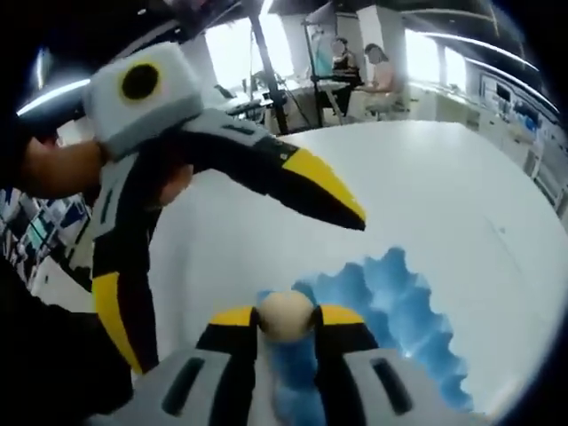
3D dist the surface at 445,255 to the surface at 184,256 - 35.5 centimeters.
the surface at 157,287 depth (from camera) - 20.7 centimeters.
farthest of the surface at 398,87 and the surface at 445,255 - The surface at 398,87.
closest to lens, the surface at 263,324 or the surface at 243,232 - The surface at 263,324.
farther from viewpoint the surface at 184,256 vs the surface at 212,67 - The surface at 212,67.
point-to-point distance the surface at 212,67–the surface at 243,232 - 421.6 centimeters.
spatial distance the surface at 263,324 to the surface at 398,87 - 230.9 centimeters.
